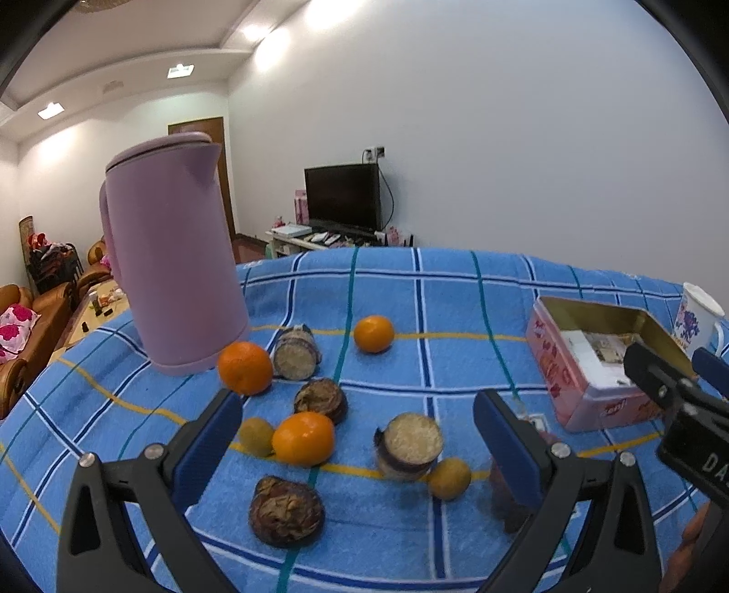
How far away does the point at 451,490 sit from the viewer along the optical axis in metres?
0.130

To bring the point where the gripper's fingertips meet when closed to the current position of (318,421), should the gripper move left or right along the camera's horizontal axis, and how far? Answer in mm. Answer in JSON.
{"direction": "left", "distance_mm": 24}

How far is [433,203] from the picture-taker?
150.9cm

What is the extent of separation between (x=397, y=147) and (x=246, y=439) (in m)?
1.798

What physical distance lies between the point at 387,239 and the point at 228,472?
1.575 metres

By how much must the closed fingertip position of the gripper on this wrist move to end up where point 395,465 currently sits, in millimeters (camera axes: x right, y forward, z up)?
(22, 11, -53)

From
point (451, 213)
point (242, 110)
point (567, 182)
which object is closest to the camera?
point (567, 182)

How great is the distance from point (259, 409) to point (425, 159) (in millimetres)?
1631

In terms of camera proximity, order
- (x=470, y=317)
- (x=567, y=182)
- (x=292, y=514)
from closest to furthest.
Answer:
(x=292, y=514) < (x=470, y=317) < (x=567, y=182)

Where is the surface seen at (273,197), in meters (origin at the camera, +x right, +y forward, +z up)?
(-0.947, 2.891, 1.302)

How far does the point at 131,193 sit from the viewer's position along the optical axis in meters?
0.165

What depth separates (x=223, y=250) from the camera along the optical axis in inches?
10.18

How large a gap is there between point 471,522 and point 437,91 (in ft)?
5.782

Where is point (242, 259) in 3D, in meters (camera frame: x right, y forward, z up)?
(-1.451, 3.279, 0.667)

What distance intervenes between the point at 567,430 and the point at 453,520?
12.3 cm

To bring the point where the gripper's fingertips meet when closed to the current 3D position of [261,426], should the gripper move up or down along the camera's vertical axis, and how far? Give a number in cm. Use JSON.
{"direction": "down", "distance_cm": 4.3}

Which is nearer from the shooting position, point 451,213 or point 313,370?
point 313,370

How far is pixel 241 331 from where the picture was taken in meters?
0.293

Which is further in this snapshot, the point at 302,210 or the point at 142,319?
the point at 302,210

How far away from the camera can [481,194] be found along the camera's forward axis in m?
1.269

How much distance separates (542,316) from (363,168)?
1.659 metres

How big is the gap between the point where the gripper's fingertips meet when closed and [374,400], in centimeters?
9.5

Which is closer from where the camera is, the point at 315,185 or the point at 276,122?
the point at 315,185

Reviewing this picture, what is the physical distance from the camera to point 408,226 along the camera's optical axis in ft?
5.604

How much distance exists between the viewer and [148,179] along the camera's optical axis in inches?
6.54

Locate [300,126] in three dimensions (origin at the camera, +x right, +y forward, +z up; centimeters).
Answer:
(-51.2, 211.3, 170.2)

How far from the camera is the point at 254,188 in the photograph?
321.0 cm
